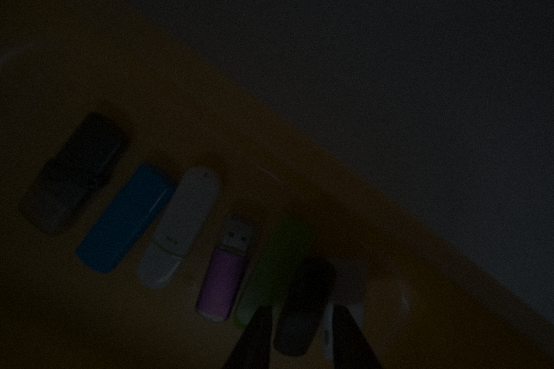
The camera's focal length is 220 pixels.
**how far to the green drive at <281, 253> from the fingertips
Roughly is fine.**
Approximately 1 inch

